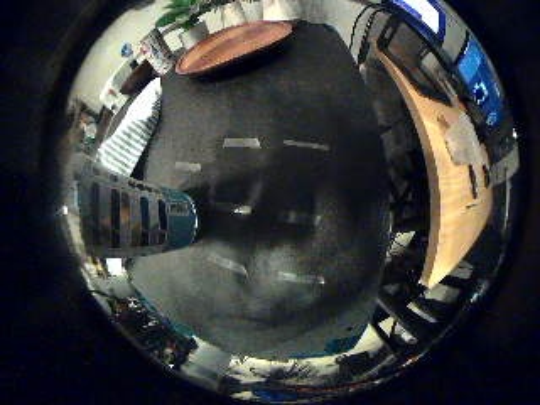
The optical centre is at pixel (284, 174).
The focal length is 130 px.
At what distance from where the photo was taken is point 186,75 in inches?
5.91

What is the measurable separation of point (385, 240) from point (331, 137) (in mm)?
133

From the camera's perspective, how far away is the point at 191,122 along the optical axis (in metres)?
0.159

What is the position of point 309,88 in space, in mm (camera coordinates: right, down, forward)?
(33, -117, 161)

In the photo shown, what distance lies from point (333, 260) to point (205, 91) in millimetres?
306

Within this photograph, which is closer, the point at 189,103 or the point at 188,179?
the point at 188,179

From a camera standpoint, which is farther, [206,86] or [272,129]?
[206,86]

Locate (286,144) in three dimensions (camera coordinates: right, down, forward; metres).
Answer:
(0.000, -0.029, 0.139)

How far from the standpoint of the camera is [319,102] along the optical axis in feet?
0.503

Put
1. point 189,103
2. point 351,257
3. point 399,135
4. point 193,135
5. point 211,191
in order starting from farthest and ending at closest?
point 399,135
point 189,103
point 193,135
point 211,191
point 351,257

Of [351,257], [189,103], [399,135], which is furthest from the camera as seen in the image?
[399,135]

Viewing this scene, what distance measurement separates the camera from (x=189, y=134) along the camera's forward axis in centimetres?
15.3

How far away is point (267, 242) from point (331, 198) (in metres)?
0.077

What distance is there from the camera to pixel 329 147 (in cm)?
13.5

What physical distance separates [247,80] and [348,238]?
0.846 ft

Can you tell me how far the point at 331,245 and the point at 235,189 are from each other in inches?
4.46

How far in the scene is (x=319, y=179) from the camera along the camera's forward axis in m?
0.126

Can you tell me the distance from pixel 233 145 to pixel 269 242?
11.3 cm

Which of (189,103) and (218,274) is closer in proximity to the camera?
(218,274)

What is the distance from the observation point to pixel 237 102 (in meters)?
0.162

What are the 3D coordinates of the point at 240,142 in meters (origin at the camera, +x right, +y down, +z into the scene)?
(-0.054, -0.033, 0.143)

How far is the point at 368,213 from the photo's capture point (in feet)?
0.374

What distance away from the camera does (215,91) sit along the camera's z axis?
0.569 feet
